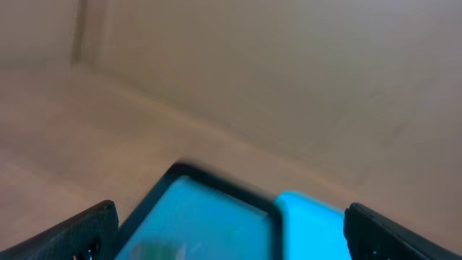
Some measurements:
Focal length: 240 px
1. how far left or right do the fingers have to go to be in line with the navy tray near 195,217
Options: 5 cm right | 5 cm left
5 cm left
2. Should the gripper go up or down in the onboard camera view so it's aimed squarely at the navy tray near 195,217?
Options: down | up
down
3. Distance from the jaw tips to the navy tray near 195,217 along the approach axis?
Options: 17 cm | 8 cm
17 cm
